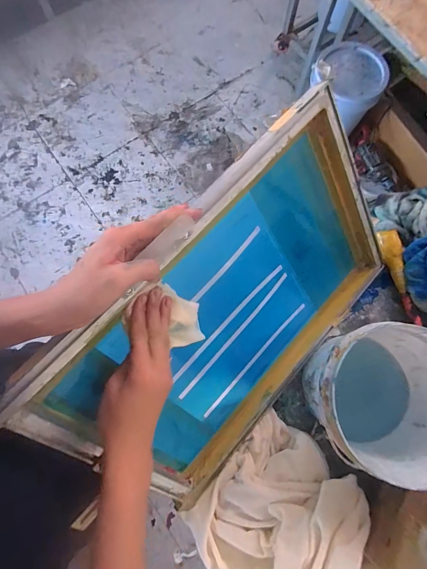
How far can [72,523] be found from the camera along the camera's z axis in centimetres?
41.5

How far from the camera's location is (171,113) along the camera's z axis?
179.2 centimetres

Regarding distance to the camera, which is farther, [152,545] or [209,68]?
[209,68]

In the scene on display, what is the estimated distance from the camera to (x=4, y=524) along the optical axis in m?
0.415

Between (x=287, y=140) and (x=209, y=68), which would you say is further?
(x=209, y=68)

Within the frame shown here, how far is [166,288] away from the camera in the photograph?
16.76 inches

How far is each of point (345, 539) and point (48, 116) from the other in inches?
85.29

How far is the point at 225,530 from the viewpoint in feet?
1.772

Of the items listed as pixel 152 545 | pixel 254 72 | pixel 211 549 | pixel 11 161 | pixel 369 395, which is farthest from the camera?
pixel 254 72

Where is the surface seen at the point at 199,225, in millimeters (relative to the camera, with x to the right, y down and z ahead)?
(-17, -76, 391)

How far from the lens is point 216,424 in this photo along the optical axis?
56.1 cm

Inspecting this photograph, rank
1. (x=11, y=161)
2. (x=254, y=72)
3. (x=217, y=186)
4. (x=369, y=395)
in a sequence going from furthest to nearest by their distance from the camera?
(x=254, y=72) → (x=11, y=161) → (x=369, y=395) → (x=217, y=186)

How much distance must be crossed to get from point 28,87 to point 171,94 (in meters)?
0.839

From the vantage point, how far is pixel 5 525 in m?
0.415

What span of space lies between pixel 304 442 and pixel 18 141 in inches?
78.72

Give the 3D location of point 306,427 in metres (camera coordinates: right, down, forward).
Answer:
(0.182, 0.278, 0.626)

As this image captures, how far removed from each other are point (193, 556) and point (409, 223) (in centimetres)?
149.7

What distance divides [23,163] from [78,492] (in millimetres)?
1770

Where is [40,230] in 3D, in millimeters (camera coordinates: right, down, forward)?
(-905, -289, 1615)

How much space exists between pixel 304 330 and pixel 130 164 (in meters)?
1.471

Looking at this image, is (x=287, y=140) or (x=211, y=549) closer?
(x=287, y=140)

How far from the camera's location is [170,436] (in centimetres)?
52.2

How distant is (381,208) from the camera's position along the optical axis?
71.0 centimetres
